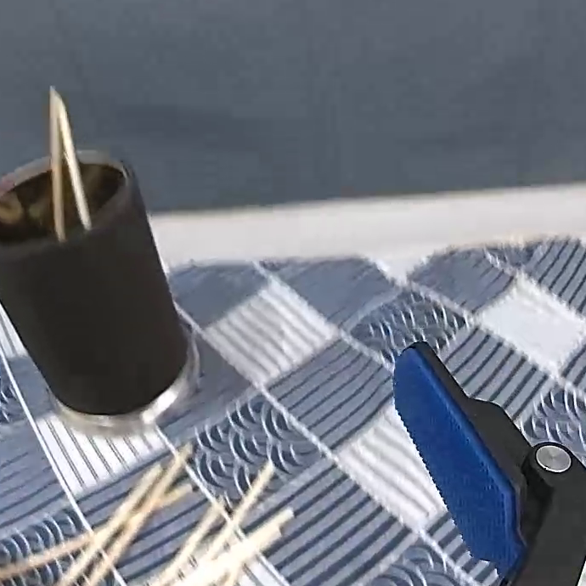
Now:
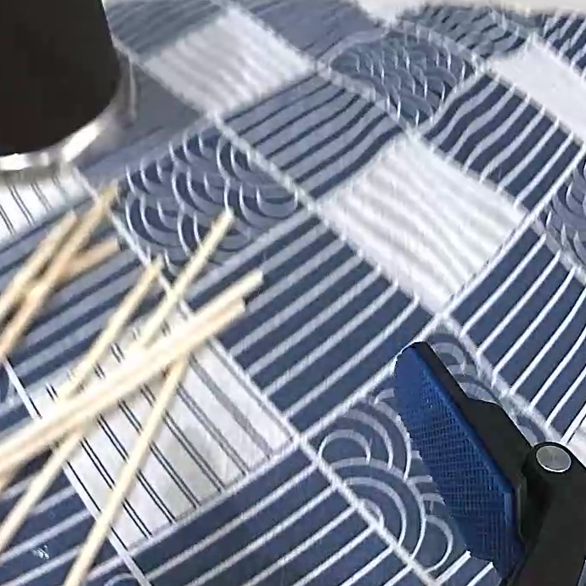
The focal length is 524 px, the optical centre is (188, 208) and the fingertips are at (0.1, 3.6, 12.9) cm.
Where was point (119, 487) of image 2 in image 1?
out of view
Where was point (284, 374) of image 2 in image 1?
[307, 574]
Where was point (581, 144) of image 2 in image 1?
[551, 375]
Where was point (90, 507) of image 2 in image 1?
out of view
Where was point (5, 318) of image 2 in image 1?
[112, 537]
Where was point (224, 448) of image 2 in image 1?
out of view
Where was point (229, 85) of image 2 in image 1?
[271, 355]
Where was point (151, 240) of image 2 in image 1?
[215, 485]
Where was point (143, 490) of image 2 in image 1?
out of view
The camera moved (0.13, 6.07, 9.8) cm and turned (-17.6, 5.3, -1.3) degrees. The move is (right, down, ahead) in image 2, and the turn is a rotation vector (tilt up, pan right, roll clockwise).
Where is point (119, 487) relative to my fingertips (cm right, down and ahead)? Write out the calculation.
Same point in image 1: out of view, so can't triangulate
Depth ≈ 16.7 cm
Right of the camera ≈ -2.5 cm
Down from the camera ≈ 10.0 cm
Offset = (right, down, depth) - fingertips = (-2.5, 10.0, 16.7) - (0.1, 3.6, 12.9) = (-2.6, 6.4, 3.8) cm
Between the fingers? no
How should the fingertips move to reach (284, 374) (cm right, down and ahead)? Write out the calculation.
Same point in image 1: (307, 574)
Lens distortion: too large to triangulate
Depth ≈ 18.7 cm
Right of the camera ≈ 3.6 cm
Down from the camera ≈ 6.2 cm
Offset = (right, down, depth) - fingertips = (3.6, 6.2, 18.7) - (0.1, 3.6, 12.9) = (3.5, 2.6, 5.8) cm
Between the fingers? no
